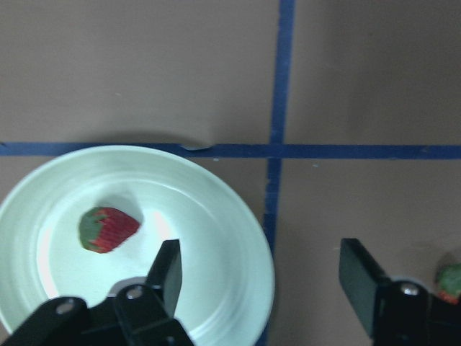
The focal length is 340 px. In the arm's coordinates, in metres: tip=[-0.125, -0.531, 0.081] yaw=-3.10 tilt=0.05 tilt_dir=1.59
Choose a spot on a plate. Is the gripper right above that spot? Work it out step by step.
Plate: pixel (181, 202)
Spot straight below the gripper: (255, 198)
Gap right in the picture ≈ -0.050 m
Gap up in the picture ≈ 0.000 m
Picture right, in the arm's axes = (cos(yaw), sin(yaw)) = (cos(-3.10), sin(-3.10)) = (-0.999, -0.042)
Picture up, in the arm's axes = (-sin(yaw), cos(yaw)) = (0.042, -0.999)
Move = gap right × picture right + gap up × picture up = -0.050 × (-0.999, -0.042) + 0.000 × (0.042, -0.999) = (0.050, 0.002) m
Target = tip + move = (-0.125, -0.531) + (0.050, 0.002) = (-0.075, -0.529) m
Distance to move = √(0.050² + 0.002²) = 0.050 m
Lined up (within 0.02 m)? 0.050 ≥ 0.02, so no
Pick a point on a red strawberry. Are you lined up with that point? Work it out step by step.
Red strawberry: pixel (104, 227)
Spot straight below the gripper: (255, 198)
Gap right in the picture ≈ -0.095 m
Gap up in the picture ≈ -0.008 m
Picture right, in the arm's axes = (cos(yaw), sin(yaw)) = (cos(-3.10), sin(-3.10)) = (-0.999, -0.042)
Picture up, in the arm's axes = (-sin(yaw), cos(yaw)) = (0.042, -0.999)
Move = gap right × picture right + gap up × picture up = -0.095 × (-0.999, -0.042) + (-0.008) × (0.042, -0.999) = (0.095, 0.012) m
Target = tip + move = (-0.125, -0.531) + (0.095, 0.012) = (-0.030, -0.519) m
Distance to move = √(0.095² + 0.012²) = 0.096 m
Lined up (within 0.02 m)? 0.096 ≥ 0.02, so no
